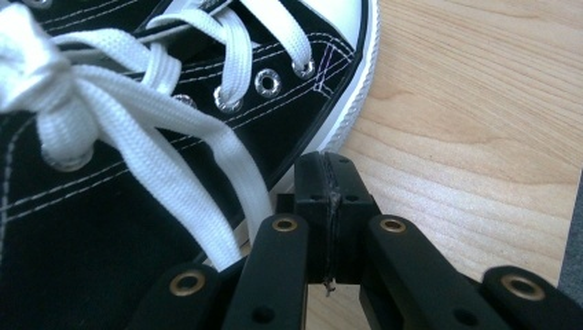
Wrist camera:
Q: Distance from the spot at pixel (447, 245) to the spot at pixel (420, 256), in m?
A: 0.084 m.
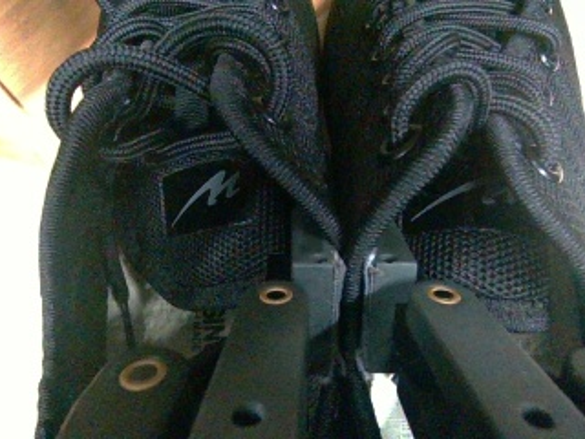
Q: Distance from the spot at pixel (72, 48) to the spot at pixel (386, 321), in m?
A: 0.226 m.
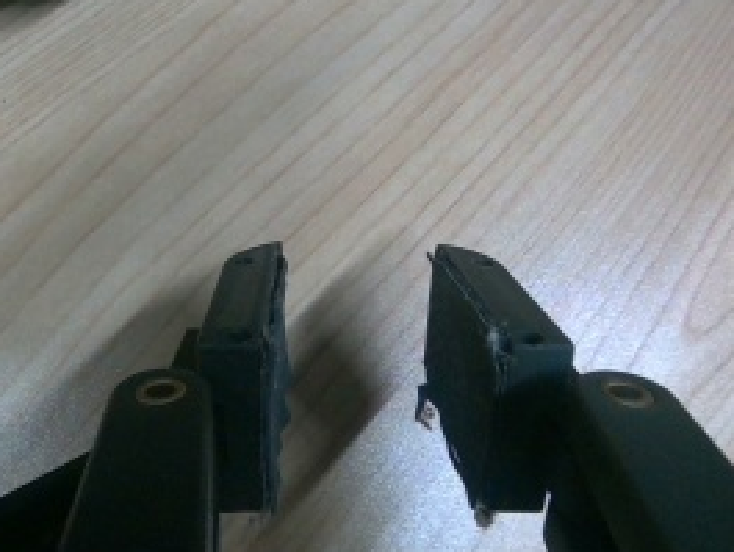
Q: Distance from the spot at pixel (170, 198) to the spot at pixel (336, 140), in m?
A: 0.039 m.
